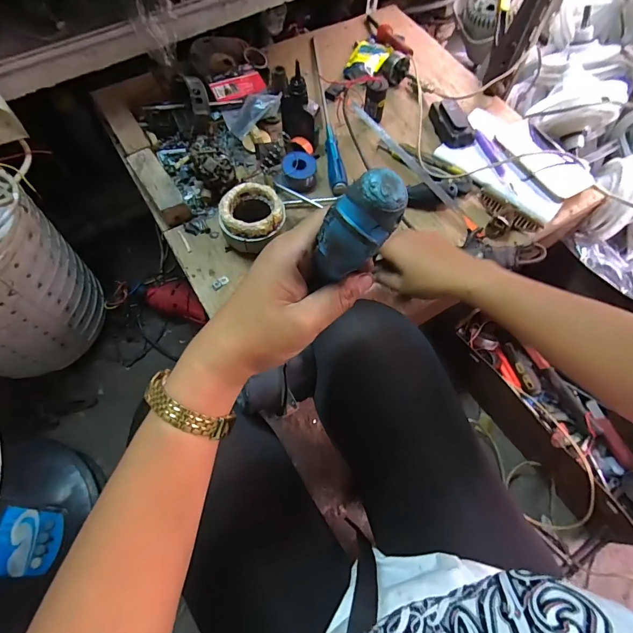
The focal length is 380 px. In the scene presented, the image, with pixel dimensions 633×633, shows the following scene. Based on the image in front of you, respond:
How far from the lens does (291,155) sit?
0.590 m

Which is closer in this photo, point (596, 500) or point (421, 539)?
point (421, 539)

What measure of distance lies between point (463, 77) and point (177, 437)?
800 millimetres

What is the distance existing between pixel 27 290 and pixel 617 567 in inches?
43.88

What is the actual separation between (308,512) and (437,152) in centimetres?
56.7

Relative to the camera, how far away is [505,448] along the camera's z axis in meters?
0.787

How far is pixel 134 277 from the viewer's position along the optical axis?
953 mm

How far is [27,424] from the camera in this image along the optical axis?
71.2cm

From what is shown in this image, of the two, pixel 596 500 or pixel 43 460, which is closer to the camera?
pixel 596 500

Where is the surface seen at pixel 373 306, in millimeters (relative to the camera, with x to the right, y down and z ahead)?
(57, -10, 383)

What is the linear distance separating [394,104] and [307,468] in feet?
2.345

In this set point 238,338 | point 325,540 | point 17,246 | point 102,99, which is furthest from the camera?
point 102,99

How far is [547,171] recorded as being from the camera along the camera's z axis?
0.623m

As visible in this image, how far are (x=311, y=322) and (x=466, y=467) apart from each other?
0.950 feet

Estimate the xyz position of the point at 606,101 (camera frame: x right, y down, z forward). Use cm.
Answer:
(48.4, -35.8, 63.4)

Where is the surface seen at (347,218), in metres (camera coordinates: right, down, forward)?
(0.014, -0.045, 0.174)

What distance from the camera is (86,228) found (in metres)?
0.864

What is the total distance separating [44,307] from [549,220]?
81.9 cm

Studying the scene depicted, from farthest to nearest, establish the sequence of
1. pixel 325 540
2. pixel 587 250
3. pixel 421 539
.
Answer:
pixel 587 250 > pixel 325 540 > pixel 421 539

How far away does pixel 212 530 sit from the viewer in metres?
0.376

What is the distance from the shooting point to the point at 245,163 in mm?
624

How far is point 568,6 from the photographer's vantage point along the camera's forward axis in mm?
747

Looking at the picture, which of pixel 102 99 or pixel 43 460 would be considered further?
pixel 43 460
